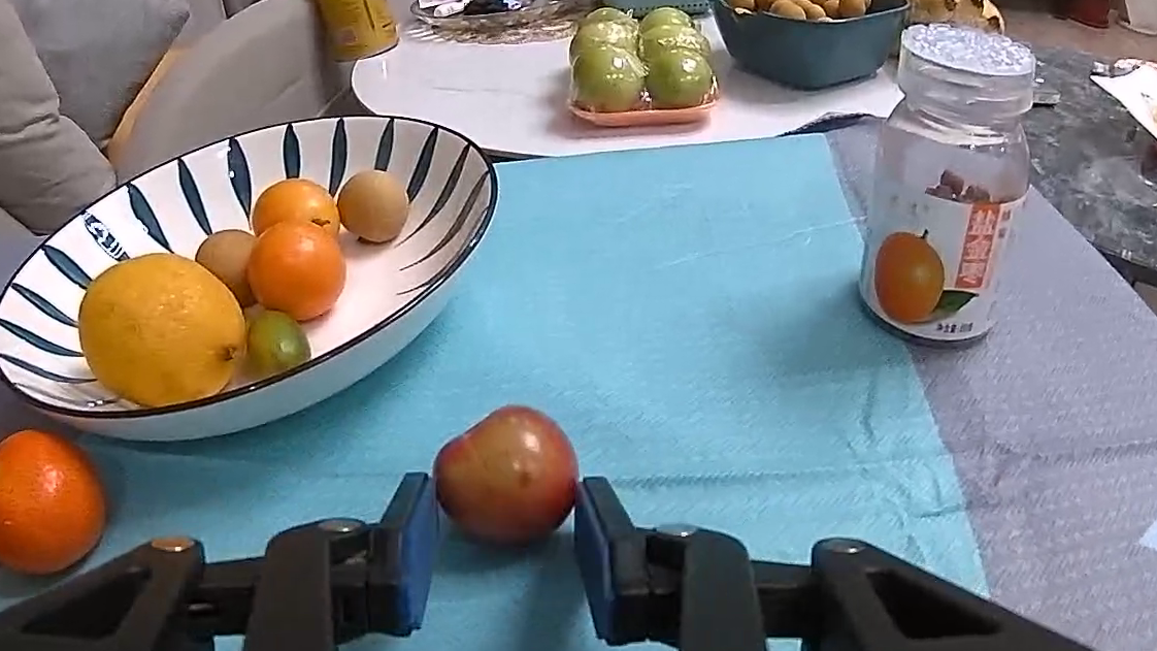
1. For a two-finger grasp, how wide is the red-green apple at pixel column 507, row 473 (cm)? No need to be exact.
3cm or so.
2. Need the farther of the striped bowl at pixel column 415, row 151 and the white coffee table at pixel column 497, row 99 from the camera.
The white coffee table, by depth.
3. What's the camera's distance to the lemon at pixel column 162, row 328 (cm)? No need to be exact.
The lemon at pixel column 162, row 328 sits about 19cm away.
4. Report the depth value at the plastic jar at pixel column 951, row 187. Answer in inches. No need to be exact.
Somewhere near 7in.
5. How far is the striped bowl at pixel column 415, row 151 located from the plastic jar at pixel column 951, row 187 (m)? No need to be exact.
Straight line: 0.19m.
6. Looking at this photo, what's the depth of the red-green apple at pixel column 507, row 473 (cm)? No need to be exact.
Somewhere near 14cm.
